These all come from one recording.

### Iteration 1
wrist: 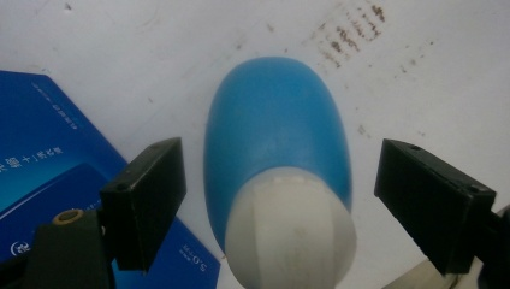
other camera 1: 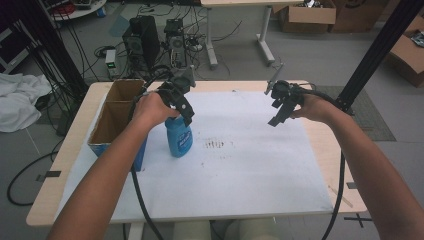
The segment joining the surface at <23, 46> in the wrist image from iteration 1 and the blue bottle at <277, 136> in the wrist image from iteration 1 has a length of 27.1cm.
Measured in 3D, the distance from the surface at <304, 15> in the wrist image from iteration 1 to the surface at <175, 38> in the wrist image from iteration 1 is 11.5cm.

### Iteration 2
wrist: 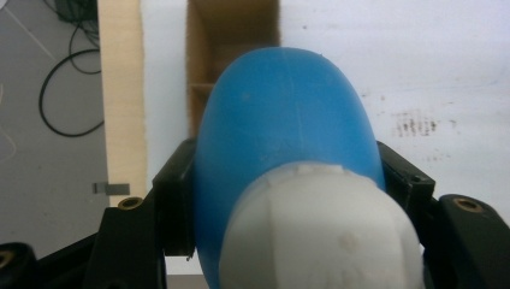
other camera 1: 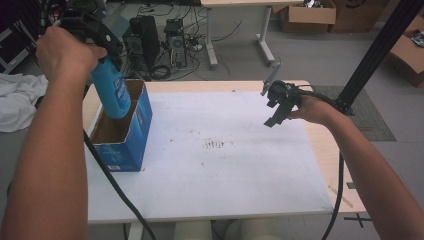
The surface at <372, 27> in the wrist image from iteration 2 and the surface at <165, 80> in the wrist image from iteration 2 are 35.7cm apart.
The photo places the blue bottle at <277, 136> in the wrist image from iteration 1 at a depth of 8.0cm.
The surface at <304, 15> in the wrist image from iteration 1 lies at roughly 22.5cm from the camera.
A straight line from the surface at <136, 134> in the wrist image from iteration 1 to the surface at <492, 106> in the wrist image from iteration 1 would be 33.6cm long.
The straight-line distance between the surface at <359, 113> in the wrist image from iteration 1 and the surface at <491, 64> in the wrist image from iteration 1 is 12.6cm.
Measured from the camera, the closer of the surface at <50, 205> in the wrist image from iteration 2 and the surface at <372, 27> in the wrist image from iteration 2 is the surface at <372, 27> in the wrist image from iteration 2.
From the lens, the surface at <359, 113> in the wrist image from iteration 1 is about 24.4cm away.
